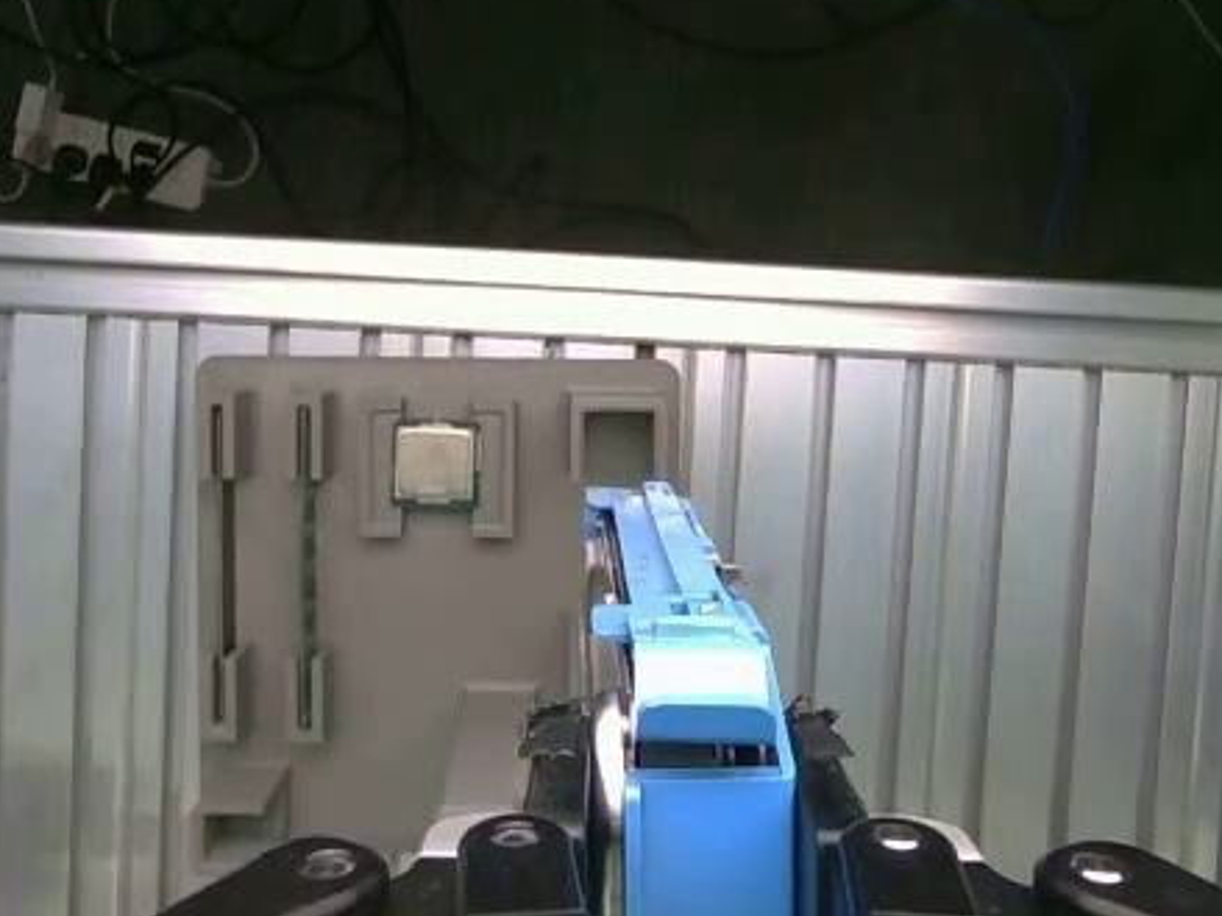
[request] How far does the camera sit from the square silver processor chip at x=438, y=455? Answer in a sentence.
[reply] From where the picture was taken, the square silver processor chip at x=438, y=455 is about 45.9 centimetres away.
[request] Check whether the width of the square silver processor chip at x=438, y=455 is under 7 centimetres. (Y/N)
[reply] Y
